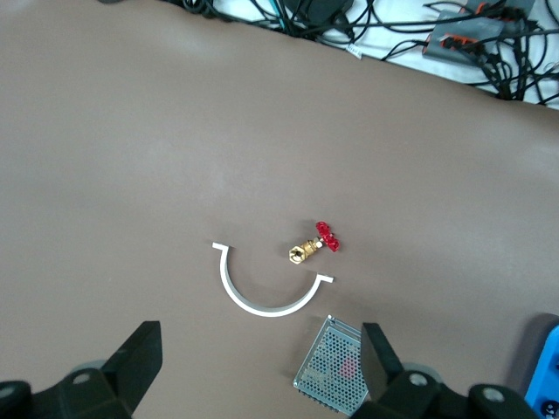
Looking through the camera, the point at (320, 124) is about 55.0 centimeters away.
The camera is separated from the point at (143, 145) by 57.0 centimeters.
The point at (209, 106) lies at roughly 56.2 centimeters from the camera.
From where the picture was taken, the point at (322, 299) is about 55.1 centimeters away.
